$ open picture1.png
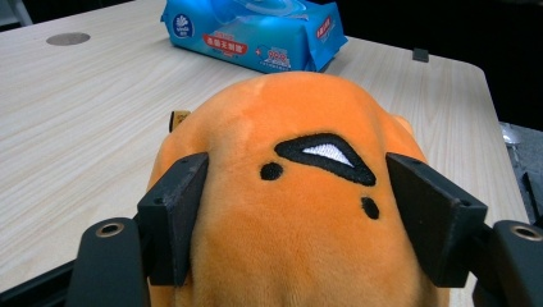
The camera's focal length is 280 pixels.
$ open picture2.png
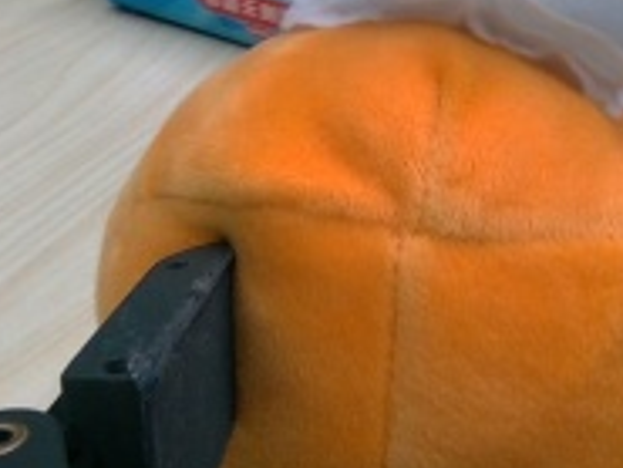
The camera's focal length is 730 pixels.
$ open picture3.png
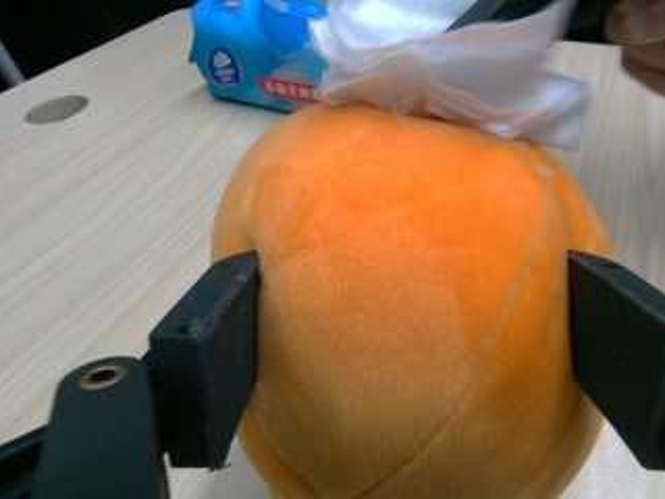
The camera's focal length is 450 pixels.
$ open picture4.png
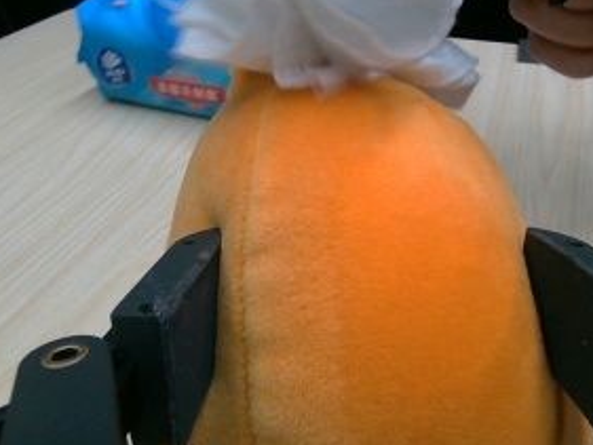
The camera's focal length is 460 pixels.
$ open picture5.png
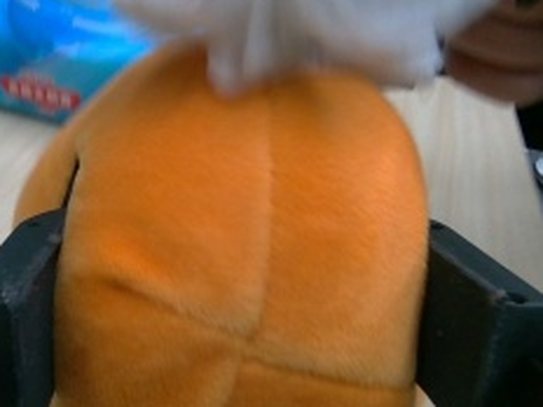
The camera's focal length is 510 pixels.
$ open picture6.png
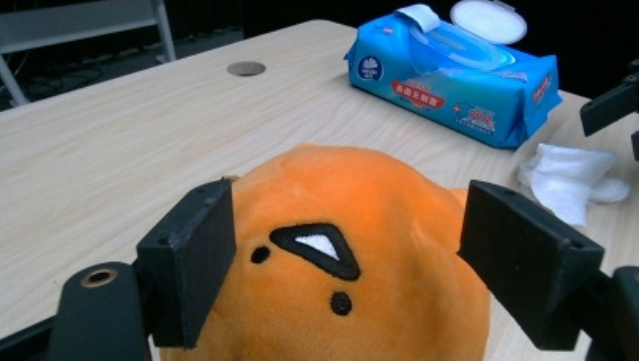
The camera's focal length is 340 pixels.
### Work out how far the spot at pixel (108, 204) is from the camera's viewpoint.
Approximately 25.0 cm.

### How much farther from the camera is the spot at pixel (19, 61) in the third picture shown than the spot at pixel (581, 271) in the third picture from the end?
173.2 cm.

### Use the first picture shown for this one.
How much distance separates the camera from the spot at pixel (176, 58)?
Approximately 34.2 cm.

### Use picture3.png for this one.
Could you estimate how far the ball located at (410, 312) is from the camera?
Approximately 7.3 cm.

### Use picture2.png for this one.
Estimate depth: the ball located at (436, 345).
Approximately 8.0 cm.

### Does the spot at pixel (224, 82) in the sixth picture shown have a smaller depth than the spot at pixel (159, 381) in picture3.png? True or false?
False.

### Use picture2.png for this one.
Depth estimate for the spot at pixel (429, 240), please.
Approximately 8.1 cm.

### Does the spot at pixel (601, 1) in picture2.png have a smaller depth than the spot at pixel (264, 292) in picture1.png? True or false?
False.

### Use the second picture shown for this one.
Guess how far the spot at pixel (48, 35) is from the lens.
Approximately 36.2 cm.

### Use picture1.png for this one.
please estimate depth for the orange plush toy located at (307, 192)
Approximately 7.8 cm.

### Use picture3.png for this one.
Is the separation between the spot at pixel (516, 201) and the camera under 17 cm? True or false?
True.

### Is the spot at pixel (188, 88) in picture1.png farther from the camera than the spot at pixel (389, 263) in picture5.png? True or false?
True.

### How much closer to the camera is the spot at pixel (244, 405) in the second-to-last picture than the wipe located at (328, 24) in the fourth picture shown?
3.4 cm.

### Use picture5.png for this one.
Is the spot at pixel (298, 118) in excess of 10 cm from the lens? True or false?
False.

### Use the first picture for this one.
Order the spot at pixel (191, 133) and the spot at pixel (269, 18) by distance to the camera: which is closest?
The spot at pixel (191, 133).

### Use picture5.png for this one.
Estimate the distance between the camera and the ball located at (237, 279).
Approximately 7.2 cm.

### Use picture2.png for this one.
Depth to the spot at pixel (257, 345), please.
Approximately 8.9 cm.

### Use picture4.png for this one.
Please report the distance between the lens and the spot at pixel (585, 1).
Approximately 14.8 cm.

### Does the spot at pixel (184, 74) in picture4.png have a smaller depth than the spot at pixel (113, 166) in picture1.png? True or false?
False.

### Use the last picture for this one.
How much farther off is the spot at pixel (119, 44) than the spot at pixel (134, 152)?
Approximately 175.9 cm.

